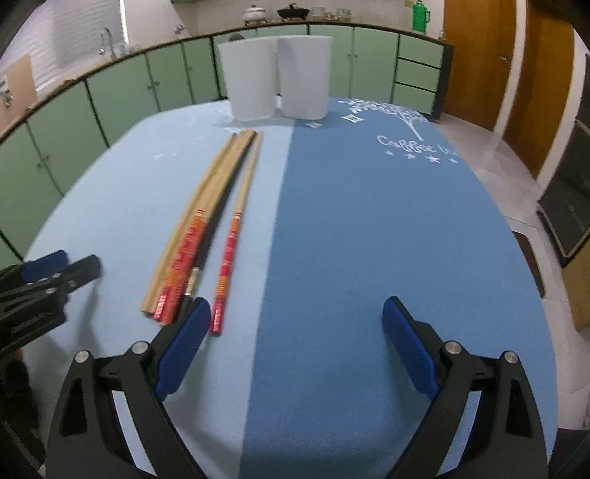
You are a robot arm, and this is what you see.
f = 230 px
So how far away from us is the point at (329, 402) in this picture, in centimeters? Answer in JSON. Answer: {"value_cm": 9.3}
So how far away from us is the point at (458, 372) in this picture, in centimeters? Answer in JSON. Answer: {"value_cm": 5.3}
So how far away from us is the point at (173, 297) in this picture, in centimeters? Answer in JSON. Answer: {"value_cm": 12.2}
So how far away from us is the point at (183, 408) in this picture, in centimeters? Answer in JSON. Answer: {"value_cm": 8.8}
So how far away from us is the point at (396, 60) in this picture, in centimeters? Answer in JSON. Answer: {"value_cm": 134.1}
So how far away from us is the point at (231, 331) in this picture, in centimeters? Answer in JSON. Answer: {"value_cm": 11.9}
